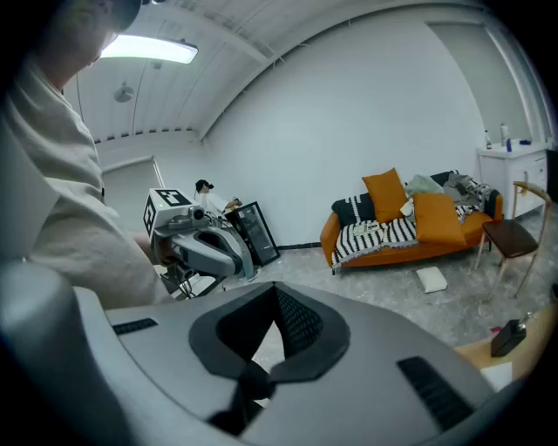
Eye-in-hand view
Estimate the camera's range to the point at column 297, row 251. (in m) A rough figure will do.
about 2.2 m

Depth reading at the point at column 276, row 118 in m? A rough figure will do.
about 1.6 m

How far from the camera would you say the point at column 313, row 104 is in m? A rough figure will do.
about 1.3 m

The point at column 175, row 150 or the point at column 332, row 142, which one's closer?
the point at column 332, row 142

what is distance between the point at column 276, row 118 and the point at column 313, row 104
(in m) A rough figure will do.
about 0.5 m

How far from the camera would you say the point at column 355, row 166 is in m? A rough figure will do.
about 1.3 m

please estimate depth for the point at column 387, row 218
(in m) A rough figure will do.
about 1.1 m

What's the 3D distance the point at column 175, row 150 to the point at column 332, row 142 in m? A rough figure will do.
about 2.7 m

